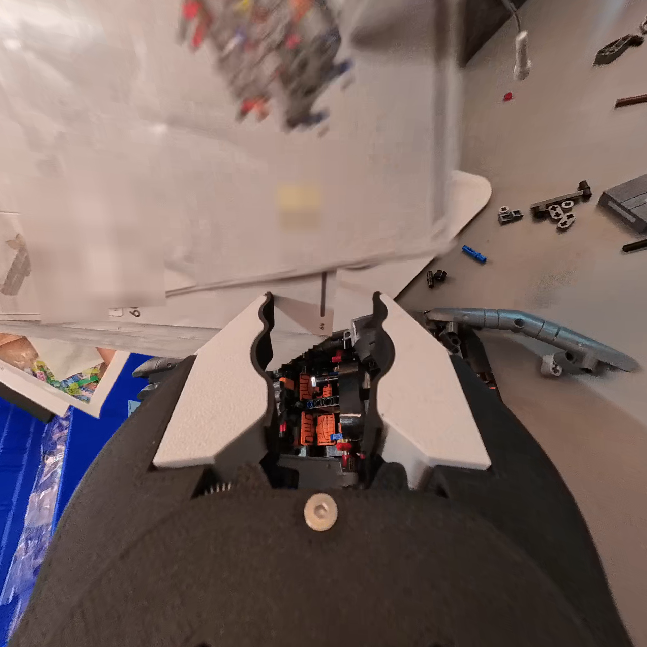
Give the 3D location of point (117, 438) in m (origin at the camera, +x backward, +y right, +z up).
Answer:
(-0.066, -0.050, -0.028)

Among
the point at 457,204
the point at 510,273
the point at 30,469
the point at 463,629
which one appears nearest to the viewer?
the point at 463,629

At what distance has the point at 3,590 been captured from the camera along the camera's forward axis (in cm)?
27.2

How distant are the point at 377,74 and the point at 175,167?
0.09m

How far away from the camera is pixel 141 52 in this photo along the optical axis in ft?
0.34

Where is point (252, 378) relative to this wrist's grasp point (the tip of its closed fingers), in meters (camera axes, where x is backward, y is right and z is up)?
(0.069, -0.022, -0.032)

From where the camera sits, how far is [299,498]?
0.05 meters

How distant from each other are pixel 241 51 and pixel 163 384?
12.0 cm

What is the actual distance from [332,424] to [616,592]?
0.17 meters

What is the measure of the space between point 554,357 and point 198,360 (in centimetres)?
21.0

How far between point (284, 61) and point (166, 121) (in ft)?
0.18

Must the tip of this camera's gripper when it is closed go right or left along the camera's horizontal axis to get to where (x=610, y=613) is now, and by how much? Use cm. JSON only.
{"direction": "right", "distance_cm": 4.4}

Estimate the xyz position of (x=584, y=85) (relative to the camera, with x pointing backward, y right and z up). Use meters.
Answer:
(-0.262, 0.252, 0.230)

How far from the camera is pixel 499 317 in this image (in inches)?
7.38

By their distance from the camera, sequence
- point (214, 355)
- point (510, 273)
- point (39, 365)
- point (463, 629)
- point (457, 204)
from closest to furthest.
point (463, 629)
point (214, 355)
point (39, 365)
point (510, 273)
point (457, 204)

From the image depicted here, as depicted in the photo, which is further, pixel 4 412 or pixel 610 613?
pixel 4 412

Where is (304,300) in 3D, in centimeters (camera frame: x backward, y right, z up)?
(-14.6, -1.0, 1.2)

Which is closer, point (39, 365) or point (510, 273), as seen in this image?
point (39, 365)

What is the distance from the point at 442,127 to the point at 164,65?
10.9 cm

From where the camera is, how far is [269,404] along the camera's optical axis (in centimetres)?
7.4

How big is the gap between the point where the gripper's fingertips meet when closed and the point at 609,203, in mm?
234

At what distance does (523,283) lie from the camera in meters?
0.21

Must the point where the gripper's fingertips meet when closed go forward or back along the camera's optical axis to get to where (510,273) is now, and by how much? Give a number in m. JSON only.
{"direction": "forward", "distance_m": 0.070}

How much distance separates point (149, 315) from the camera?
0.15 meters

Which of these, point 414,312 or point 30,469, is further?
point 30,469

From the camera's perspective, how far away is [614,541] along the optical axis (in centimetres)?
14.1

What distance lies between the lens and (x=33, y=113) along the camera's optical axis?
11.9 centimetres
